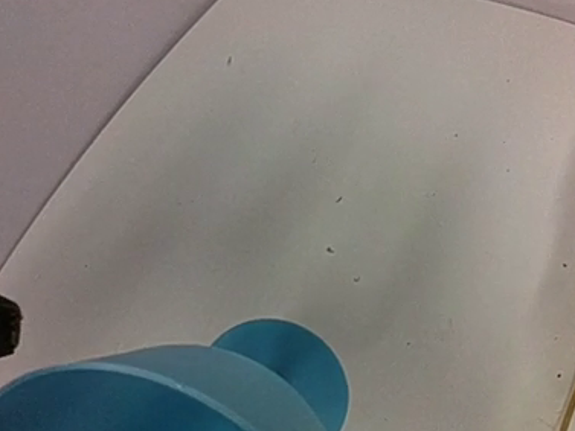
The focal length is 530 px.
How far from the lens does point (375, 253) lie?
0.410 meters

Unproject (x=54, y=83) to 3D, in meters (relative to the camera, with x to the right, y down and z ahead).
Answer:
(-0.239, -0.136, 0.491)

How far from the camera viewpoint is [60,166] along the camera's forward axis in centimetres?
53.4

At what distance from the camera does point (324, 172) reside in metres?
0.463

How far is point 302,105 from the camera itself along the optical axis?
20.10 inches

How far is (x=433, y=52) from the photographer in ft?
1.676

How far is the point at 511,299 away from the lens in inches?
14.34

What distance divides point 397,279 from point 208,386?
0.320m

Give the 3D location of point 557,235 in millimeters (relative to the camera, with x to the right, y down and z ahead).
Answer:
(215, 14, 380)

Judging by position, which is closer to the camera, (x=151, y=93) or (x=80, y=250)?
(x=80, y=250)

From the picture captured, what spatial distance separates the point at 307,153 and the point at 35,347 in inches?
12.27

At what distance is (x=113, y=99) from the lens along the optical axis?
569 mm

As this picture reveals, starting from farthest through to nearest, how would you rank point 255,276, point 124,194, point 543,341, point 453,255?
point 124,194, point 255,276, point 453,255, point 543,341

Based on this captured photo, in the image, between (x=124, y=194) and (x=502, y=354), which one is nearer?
(x=502, y=354)

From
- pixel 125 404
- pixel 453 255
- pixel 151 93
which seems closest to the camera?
pixel 125 404

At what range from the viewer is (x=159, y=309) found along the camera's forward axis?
0.431 m

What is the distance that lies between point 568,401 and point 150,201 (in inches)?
15.72

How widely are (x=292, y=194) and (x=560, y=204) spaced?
0.230 metres

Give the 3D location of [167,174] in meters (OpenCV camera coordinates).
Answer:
(-0.118, -0.041, 0.506)

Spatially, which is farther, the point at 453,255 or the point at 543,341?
the point at 453,255

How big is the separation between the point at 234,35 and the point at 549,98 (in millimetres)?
359

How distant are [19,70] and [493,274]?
461mm

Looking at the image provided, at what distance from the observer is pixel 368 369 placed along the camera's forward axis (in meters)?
0.365
